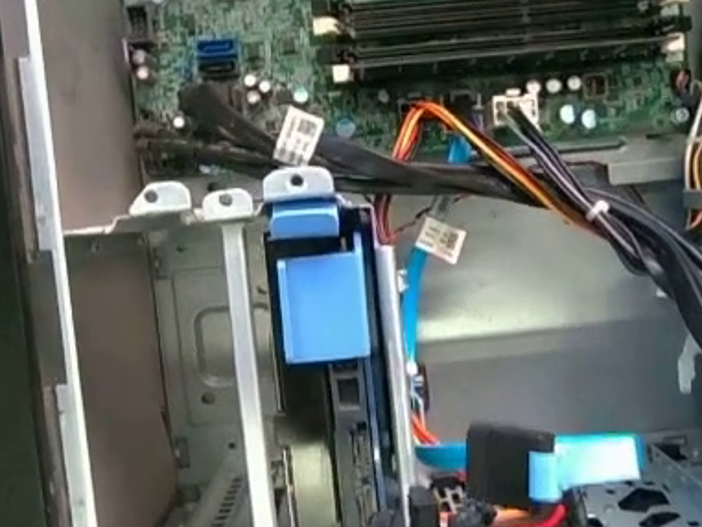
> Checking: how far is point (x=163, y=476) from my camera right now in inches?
12.1 inches
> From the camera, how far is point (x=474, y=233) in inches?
13.4 inches
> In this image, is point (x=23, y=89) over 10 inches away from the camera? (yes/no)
No
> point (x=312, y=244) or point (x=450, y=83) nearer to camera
Point (x=312, y=244)
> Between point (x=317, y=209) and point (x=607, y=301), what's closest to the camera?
Point (x=317, y=209)
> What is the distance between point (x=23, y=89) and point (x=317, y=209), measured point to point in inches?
2.9 inches
